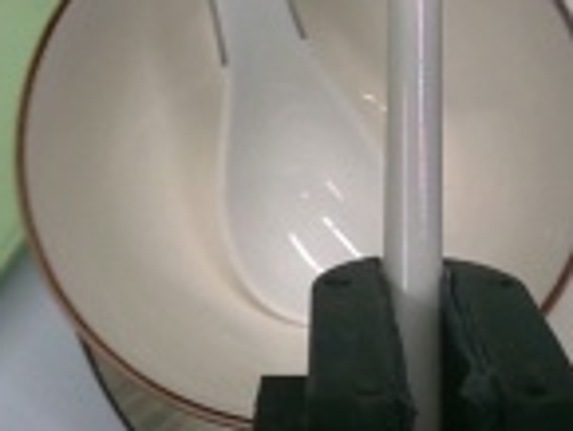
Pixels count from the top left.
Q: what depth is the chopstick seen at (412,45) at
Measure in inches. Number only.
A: 3.6
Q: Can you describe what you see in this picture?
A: Dark gripper fingers hold a pale, slender rod above a cream bowl with a brown rim, and a white spoon rests in the bowl.
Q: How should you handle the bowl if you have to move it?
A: Gently, keeping it level.
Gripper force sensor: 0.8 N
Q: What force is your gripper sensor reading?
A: My gripper force sensor reads 0.8 N.
